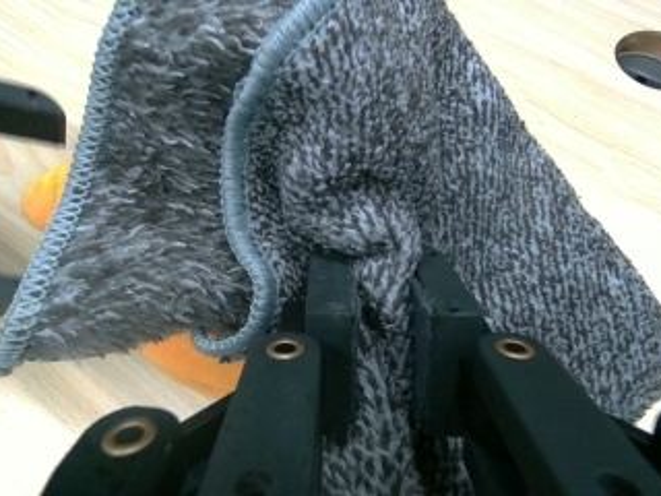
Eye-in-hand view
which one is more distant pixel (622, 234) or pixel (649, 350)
pixel (622, 234)

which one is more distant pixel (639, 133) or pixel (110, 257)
pixel (639, 133)

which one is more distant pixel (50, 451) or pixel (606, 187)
pixel (606, 187)

